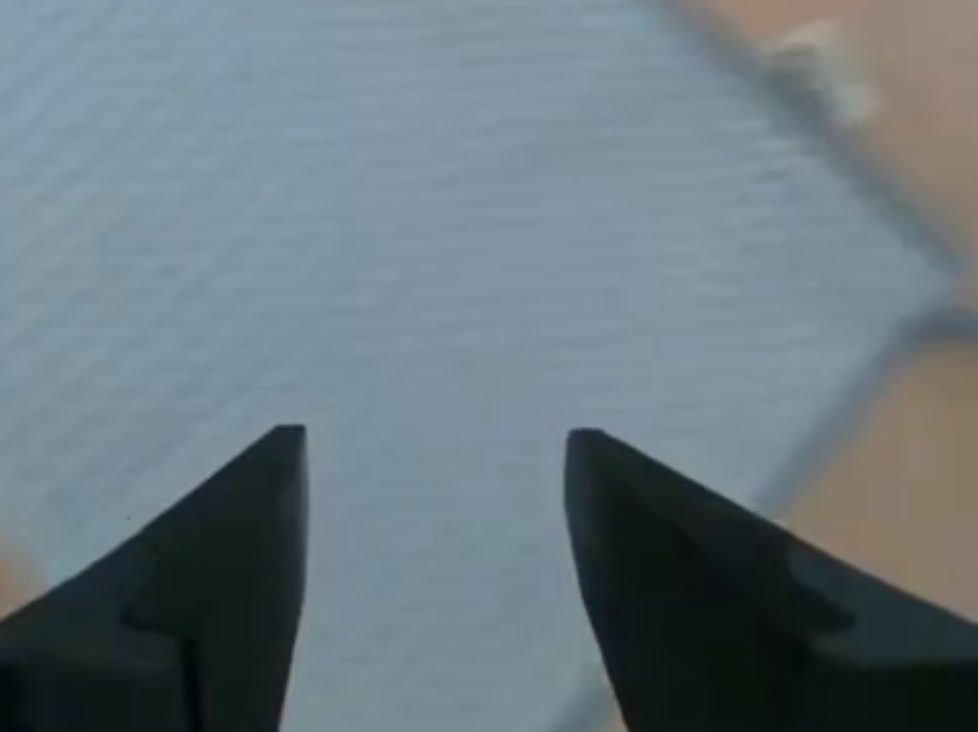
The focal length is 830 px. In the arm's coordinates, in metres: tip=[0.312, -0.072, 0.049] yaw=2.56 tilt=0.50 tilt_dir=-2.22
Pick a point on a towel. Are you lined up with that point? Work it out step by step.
Towel: pixel (328, 200)
Where the gripper would land: (413, 458)
Offset right in the image ~ -0.018 m
Offset up in the image ~ 0.055 m
Image right, in the arm's axes = (cos(yaw), sin(yaw)) = (cos(2.56), sin(2.56)) = (-0.836, 0.549)
Image up, in the arm's axes = (-sin(yaw), cos(yaw)) = (-0.549, -0.836)
Move = offset right * image right + offset up * image up = -0.018 * (-0.836, 0.549) + 0.055 * (-0.549, -0.836) = (-0.015, -0.056) m
Goal = tip + move = (0.312, -0.072) + (-0.015, -0.056) = (0.297, -0.128) m
Distance to move = sqrt((-0.015)**2 + (-0.056)**2) = 0.058 m
Lined up (within 0.02 m)? 0.058 >= 0.02, so no
